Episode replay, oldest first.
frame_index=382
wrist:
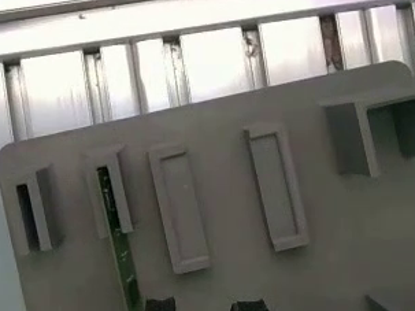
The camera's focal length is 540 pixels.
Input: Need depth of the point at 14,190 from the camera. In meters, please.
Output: 0.231 metres
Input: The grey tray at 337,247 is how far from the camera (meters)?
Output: 0.269 metres
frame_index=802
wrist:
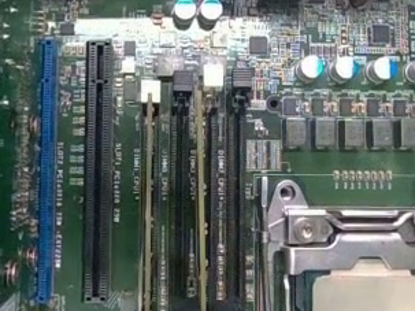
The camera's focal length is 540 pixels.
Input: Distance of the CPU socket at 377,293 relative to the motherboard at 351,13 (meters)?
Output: 0.101 metres
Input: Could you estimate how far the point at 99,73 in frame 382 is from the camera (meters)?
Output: 0.269 metres
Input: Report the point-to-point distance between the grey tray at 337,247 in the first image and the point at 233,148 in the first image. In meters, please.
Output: 0.069 metres
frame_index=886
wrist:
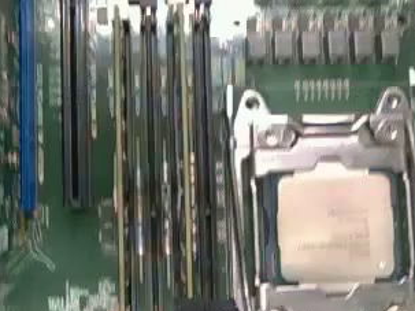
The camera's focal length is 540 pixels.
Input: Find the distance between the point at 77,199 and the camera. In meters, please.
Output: 0.200 metres
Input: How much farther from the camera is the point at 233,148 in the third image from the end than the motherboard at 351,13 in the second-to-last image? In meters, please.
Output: 0.059 metres
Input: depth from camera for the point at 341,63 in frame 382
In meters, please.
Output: 0.276 metres
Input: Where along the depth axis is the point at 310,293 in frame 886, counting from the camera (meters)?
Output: 0.207 metres
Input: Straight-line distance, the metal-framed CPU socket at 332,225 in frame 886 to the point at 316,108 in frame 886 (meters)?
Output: 0.045 metres
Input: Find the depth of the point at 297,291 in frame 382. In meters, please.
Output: 0.268 metres
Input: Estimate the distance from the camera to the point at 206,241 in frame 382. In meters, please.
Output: 0.261 metres
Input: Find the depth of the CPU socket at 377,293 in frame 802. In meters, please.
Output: 0.195 metres
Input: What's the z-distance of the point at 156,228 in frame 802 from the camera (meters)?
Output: 0.194 metres
